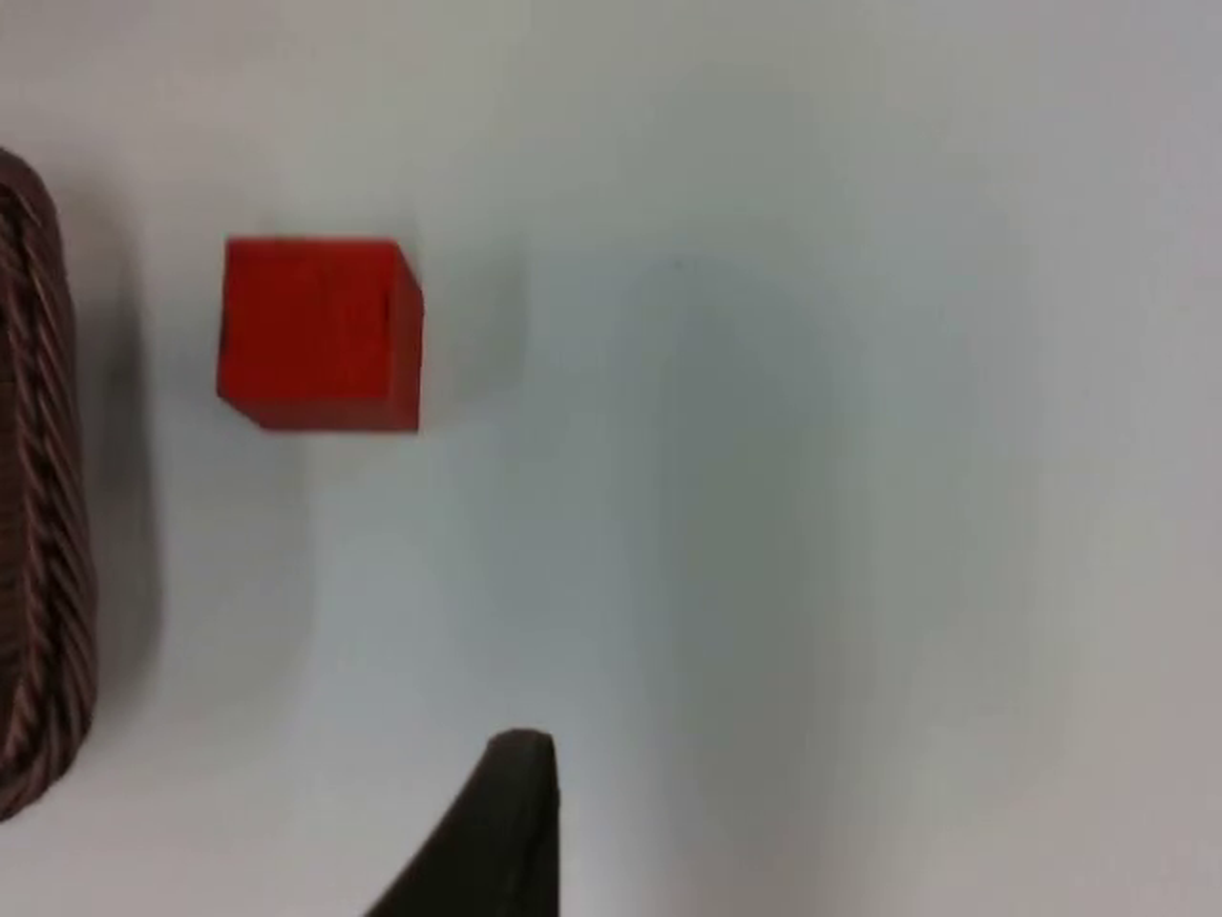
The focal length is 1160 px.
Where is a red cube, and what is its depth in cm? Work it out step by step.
Location: (325, 314)
Endpoints: (222, 333), (421, 335)
Apparent span = √((421 − 222)² + (335 − 333)²) = 199 px
True span ≈ 6.0 cm
Distance from the camera = focal length × true span ÷ apparent span = 1160 × 6.0 ÷ 199 = 35.0 cm
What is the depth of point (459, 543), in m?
0.366
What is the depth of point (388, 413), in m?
0.342
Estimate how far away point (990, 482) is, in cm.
36.7
